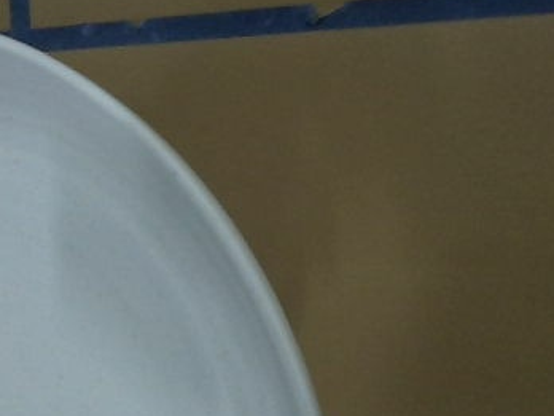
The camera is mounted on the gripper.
am i right that the spot at pixel (183,413) is further from camera than the spot at pixel (409,174) no
closer to camera: the spot at pixel (301,166) or the spot at pixel (5,208)? the spot at pixel (5,208)
Please compare the spot at pixel (169,329) and the spot at pixel (470,48) and say which is nearer to the camera. the spot at pixel (169,329)
Using depth, how far is the spot at pixel (169,329) from the spot at pixel (183,413)? about 2.0 centimetres
What depth does the camera see the spot at pixel (479,278) at? about 25.4 centimetres
How far is the spot at pixel (409,174) to the spot at pixel (301,166)? about 4.0 centimetres
